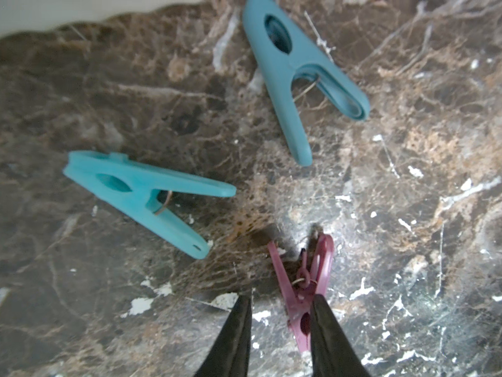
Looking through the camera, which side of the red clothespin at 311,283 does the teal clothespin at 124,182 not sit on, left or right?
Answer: right
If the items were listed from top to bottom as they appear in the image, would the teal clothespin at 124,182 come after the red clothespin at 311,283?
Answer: no
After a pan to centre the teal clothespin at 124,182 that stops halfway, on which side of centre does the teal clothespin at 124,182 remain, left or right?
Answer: left
